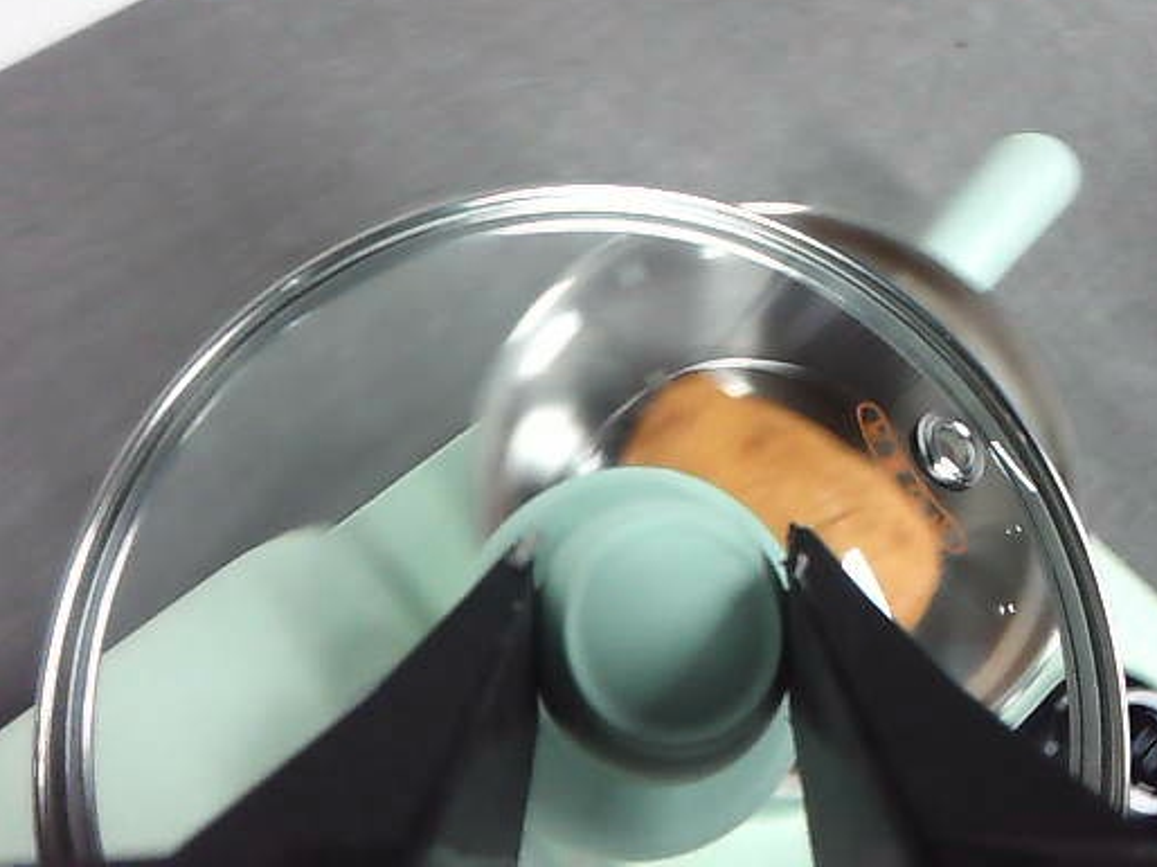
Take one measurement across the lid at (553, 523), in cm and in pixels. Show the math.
True size ≈ 15.2 cm
Edge pixels: (91, 518), (1082, 529)
Size in the image = √((1082 - 91)² + (529 - 518)²) = 991 px
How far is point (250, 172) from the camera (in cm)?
46.5
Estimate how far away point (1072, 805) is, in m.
0.071
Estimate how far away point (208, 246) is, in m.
0.445
